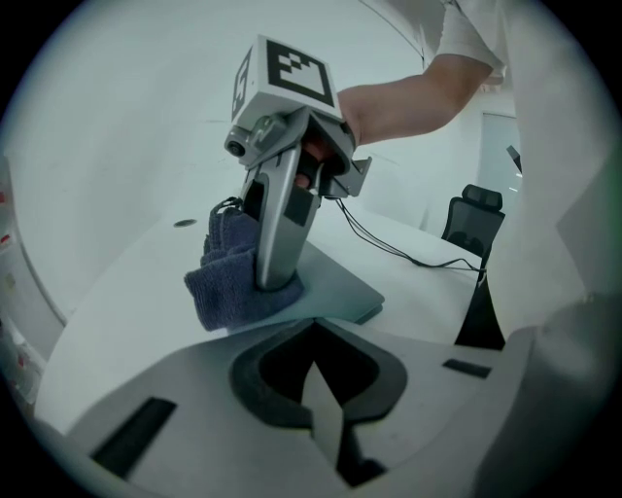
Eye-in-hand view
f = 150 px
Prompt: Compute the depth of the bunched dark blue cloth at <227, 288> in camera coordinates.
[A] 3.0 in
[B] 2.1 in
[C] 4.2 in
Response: C

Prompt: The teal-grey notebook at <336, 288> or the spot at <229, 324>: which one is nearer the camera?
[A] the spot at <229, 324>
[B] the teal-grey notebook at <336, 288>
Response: A

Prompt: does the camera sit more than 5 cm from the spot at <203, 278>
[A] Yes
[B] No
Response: A

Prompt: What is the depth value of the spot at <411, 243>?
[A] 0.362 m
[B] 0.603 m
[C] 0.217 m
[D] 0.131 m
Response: A

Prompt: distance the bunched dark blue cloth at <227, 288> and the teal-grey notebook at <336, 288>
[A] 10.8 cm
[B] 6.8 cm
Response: A

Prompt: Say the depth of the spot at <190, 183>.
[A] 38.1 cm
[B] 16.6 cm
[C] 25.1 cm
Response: A

